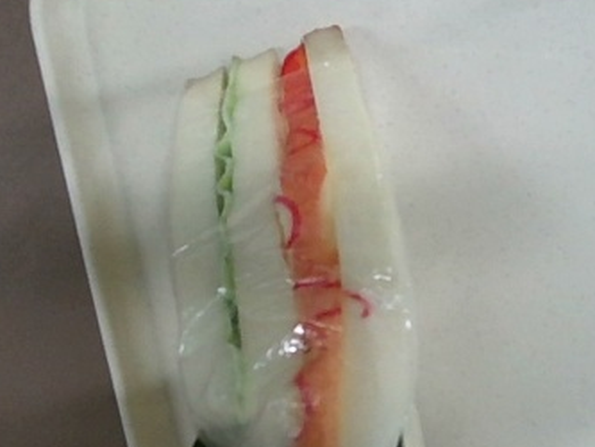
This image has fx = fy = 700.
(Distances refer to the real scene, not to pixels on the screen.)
point-to-point distance point [100, 192]–point [386, 9]: 4 inches.
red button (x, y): Red button not found.
sandwich position in the image: [290, 312]
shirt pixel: Not in the image.
